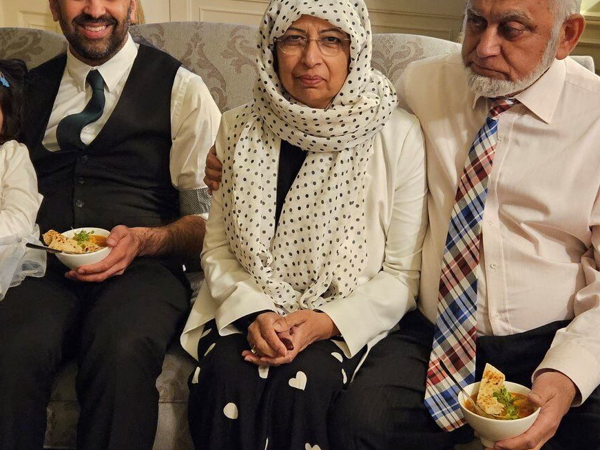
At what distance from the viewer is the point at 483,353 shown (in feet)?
5.71

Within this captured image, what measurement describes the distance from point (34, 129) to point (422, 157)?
3.03 feet

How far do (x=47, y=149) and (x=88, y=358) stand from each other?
2.14 ft

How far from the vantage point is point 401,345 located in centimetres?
177

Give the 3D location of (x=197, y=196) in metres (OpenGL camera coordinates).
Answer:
(-0.24, 0.06, -2.14)

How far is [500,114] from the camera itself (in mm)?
1773

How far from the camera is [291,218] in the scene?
1.79m

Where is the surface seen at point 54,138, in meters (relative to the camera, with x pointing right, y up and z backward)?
(-0.57, 0.20, -2.16)

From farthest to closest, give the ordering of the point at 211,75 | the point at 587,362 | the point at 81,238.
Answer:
the point at 211,75, the point at 81,238, the point at 587,362

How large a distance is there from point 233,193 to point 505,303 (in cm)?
56

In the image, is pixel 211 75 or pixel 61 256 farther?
pixel 211 75

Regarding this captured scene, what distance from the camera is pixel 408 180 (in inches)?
71.4

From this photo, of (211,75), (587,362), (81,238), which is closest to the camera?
(587,362)

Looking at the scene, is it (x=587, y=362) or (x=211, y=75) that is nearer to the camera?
(x=587, y=362)

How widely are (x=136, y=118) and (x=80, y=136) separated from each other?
0.43ft

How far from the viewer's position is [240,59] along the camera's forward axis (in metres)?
2.40

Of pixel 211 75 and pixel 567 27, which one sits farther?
pixel 211 75

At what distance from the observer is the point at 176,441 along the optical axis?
1.74 m

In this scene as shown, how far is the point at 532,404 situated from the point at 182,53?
1.37m

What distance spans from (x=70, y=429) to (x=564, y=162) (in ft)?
3.43

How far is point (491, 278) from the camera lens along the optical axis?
1738mm

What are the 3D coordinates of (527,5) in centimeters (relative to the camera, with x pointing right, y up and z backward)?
(40, 38, -166)

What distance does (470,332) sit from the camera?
170 cm
